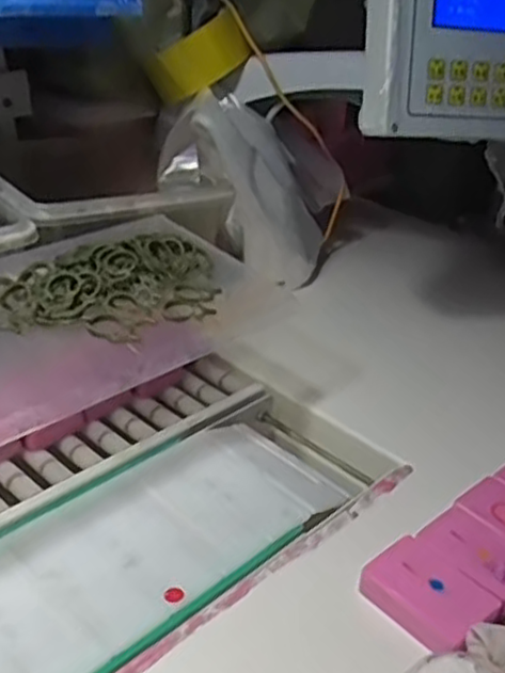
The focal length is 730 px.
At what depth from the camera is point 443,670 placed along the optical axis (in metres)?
0.315

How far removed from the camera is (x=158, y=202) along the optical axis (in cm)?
64.0

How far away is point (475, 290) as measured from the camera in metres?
0.876

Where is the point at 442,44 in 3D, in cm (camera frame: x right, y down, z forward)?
(13.5, -20.7, 52.6)

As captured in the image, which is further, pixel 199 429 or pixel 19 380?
pixel 199 429

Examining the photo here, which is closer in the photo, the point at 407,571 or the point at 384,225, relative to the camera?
the point at 407,571

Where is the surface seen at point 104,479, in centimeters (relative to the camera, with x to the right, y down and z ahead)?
(-9.8, 9.6, 49.1)

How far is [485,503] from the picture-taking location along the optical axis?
0.467 m

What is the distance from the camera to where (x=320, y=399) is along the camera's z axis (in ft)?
1.962

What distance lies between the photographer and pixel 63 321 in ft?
1.531

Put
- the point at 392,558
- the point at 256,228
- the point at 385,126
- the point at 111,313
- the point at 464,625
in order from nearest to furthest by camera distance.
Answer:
the point at 464,625, the point at 392,558, the point at 111,313, the point at 385,126, the point at 256,228

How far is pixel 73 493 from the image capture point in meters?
0.478

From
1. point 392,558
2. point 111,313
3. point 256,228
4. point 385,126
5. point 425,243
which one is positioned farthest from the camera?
point 425,243

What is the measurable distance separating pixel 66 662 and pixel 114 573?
6.1 centimetres

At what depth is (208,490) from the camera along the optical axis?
18.90 inches

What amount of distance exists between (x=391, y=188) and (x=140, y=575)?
0.900 m

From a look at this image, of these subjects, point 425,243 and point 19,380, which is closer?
point 19,380

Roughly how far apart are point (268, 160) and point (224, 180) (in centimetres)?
5.6

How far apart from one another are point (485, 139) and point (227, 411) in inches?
11.45

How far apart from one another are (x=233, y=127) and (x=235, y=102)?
0.146 ft

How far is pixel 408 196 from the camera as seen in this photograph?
118.9 cm

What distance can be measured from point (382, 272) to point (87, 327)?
19.64 inches

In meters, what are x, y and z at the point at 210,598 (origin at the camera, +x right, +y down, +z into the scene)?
(-0.024, 0.150, 0.411)
